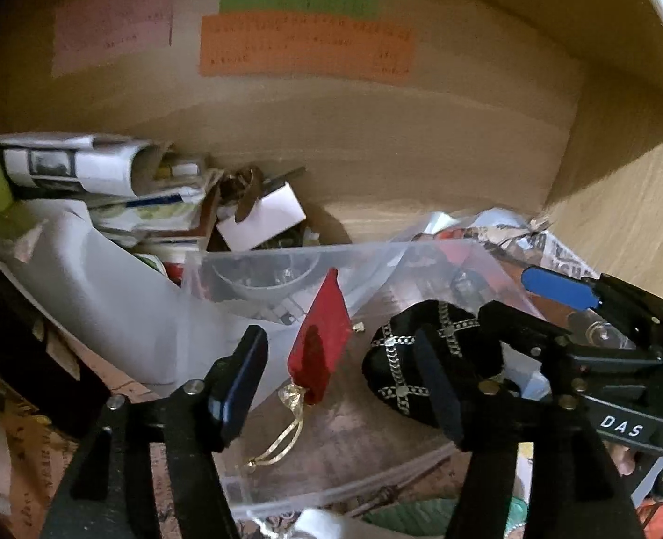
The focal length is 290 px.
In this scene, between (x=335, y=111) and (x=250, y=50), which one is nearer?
(x=250, y=50)

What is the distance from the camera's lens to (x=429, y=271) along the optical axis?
320 millimetres

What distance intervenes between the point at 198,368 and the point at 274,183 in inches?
6.44

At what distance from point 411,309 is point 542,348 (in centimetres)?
13.1

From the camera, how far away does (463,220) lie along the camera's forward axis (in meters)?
0.381

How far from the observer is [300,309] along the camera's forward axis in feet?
0.833

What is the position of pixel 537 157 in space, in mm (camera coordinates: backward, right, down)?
(-333, 316, -169)

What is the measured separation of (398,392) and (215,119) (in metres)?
0.278

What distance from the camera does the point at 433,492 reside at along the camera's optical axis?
0.478 feet

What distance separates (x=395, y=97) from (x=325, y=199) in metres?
0.139

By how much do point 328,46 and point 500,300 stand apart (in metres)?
0.282

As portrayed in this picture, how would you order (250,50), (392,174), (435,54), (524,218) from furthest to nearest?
(524,218) → (392,174) → (435,54) → (250,50)

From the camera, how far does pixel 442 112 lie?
0.893 feet

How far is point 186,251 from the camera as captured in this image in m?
0.180

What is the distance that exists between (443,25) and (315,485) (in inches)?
16.40

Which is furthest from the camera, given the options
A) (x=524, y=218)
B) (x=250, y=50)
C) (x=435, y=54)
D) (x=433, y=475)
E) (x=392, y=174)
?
(x=524, y=218)

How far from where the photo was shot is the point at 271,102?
9.22 inches

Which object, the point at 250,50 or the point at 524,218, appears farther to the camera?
the point at 524,218

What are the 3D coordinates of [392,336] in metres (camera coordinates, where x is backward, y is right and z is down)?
(-0.219, 0.048, 0.053)

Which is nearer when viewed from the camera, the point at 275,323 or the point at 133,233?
the point at 133,233

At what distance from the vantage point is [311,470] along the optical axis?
0.160 m

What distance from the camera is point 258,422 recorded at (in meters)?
0.180

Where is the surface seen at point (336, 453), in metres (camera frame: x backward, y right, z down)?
(-0.171, 0.002, 0.128)
